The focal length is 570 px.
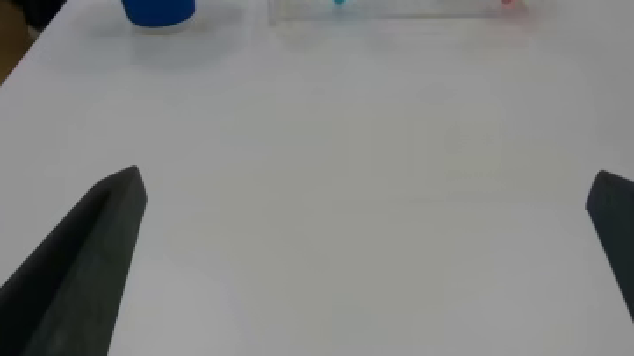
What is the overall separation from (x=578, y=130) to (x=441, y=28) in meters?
0.164

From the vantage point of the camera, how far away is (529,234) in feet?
1.011

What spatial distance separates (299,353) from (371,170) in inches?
5.30

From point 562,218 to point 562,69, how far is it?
170 millimetres

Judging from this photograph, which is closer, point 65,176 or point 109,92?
point 65,176

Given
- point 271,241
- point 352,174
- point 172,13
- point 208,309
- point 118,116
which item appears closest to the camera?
point 208,309

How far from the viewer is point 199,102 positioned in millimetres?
410

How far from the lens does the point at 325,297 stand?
0.277 metres

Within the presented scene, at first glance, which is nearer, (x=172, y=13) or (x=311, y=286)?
(x=311, y=286)

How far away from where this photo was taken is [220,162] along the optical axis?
358 millimetres

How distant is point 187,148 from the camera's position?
370mm

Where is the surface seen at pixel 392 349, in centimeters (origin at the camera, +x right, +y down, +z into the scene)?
(3.5, 7.9, 25.5)

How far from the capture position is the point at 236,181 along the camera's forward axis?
0.343m

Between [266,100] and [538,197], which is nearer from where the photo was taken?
[538,197]

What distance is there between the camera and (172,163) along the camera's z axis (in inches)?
14.07

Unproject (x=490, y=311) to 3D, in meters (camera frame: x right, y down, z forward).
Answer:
(0.084, 0.064, 0.269)

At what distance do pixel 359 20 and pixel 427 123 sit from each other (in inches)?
6.27

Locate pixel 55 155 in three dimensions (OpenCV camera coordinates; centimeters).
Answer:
(-16.8, -1.4, 36.5)

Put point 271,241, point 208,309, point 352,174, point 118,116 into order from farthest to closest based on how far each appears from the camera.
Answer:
point 118,116
point 352,174
point 271,241
point 208,309

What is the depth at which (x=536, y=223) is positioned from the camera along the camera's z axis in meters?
0.314

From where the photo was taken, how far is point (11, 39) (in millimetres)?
2084

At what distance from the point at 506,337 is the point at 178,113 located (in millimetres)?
262

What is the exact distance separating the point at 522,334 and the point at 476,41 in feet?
0.943
